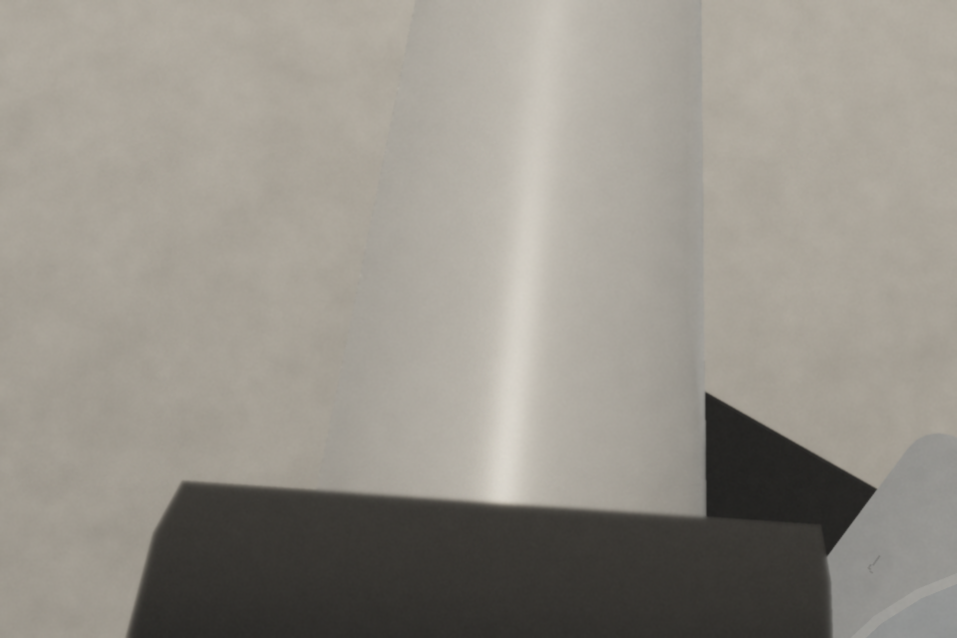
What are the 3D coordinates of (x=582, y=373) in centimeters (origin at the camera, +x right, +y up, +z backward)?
(1.4, -0.7, -29.0)

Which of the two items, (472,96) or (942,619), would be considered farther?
(942,619)

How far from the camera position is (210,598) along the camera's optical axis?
0.243m

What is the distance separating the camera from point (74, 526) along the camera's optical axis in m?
1.682

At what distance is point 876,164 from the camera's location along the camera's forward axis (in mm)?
1769

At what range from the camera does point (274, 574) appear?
0.245 meters

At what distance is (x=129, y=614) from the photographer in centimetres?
165.5

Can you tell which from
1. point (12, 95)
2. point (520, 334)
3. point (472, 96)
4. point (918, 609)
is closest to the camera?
point (520, 334)

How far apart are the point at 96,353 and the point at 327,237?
20.7cm

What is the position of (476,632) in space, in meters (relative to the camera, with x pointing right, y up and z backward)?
(0.000, -0.035, -0.240)

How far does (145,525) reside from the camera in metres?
1.680

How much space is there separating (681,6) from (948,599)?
1.068ft

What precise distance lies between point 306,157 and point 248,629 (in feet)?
5.130

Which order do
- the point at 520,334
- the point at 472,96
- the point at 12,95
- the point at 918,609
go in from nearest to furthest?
the point at 520,334 < the point at 472,96 < the point at 918,609 < the point at 12,95

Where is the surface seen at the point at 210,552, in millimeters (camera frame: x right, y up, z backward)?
(-31, -27, -248)

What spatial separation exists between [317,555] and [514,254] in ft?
0.245

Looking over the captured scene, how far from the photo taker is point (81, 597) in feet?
5.450

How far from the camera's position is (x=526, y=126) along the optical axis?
335 mm

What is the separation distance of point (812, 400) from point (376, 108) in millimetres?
434

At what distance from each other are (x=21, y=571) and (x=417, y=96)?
54.06 inches

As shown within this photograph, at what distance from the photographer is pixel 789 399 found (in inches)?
66.89

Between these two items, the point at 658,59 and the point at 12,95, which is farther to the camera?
the point at 12,95

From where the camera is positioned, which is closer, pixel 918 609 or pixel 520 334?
pixel 520 334
